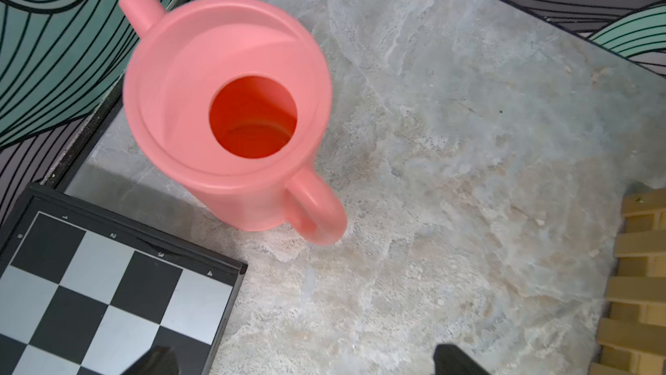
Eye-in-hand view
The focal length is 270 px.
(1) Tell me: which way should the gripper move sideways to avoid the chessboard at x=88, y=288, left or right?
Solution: right
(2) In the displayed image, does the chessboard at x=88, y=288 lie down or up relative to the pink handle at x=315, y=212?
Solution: down
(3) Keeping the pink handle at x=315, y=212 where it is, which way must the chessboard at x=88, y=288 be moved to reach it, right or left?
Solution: right
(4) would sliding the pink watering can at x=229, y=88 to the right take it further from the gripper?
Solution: no
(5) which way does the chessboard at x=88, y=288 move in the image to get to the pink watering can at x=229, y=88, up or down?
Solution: up
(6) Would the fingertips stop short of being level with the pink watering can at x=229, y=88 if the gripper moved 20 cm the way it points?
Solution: no
